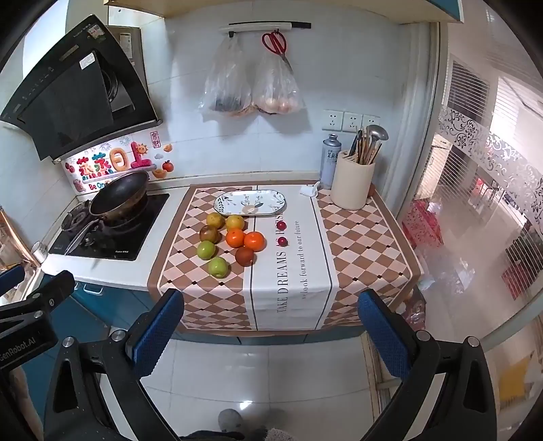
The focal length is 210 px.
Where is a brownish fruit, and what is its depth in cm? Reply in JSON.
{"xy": [244, 254], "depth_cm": 59.4}
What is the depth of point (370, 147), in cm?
65.1
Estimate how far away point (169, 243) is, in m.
0.689
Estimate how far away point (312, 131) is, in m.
0.803
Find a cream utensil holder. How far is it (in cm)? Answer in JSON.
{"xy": [351, 183], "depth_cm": 71.7}
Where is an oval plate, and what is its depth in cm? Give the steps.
Location: (249, 203)
Endpoints: (213, 204), (285, 201)
Apparent span = √((285 - 213)² + (204 - 201)²) = 72 px
Real span ≈ 28.3 cm
Depth = focal length × real span / apparent span = 210 × 28.3 / 72 = 82.5 cm
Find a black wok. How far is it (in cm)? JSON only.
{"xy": [115, 199], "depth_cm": 77.4}
